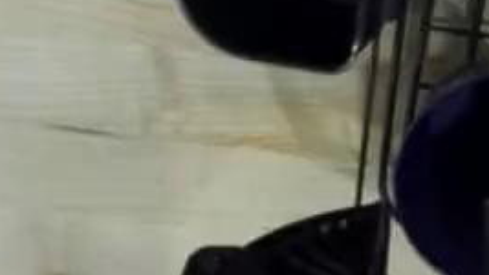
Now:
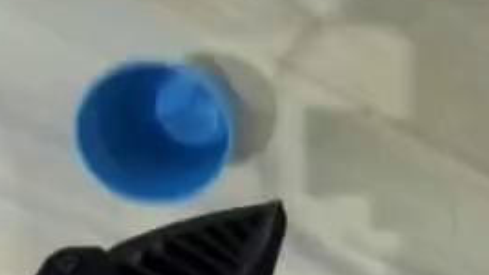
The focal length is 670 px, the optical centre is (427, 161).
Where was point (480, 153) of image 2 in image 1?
out of view
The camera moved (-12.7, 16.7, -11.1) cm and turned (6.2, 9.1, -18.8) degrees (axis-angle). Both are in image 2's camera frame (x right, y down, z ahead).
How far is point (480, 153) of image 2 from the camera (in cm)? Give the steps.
In image 1: out of view, so can't triangulate
Estimated depth ≈ 46.9 cm
